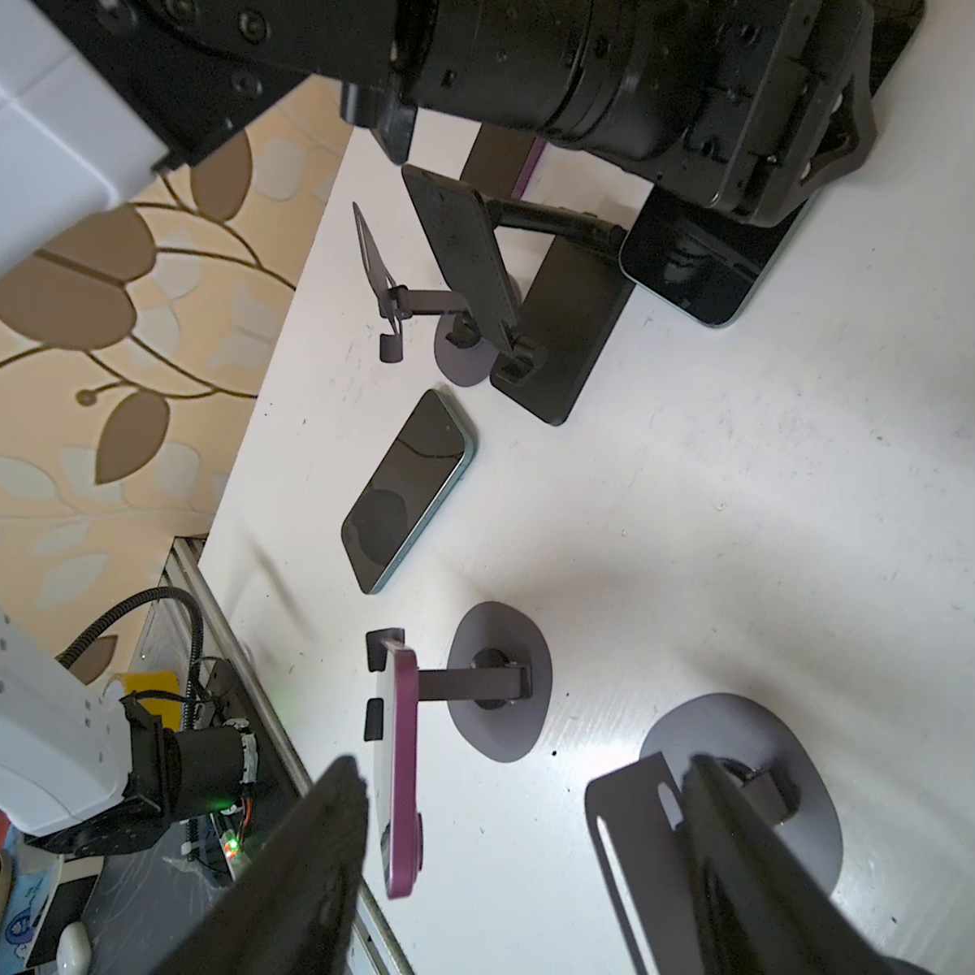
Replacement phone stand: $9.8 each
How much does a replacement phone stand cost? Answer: $9.8 each
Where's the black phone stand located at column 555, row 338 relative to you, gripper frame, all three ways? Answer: right 0.8 inches, up 0.3 inches and forward 10.8 inches
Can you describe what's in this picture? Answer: Robot arms reach over a white table holding several phones and dark phone stands, with leaf-patterned wallpaper behind.
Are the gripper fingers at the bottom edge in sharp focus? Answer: No, the gripper fingers at the bottom edge look blurry.
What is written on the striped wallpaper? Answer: The wallpaper isn't striped; it has a leaf pattern, and no writing is visible on it.
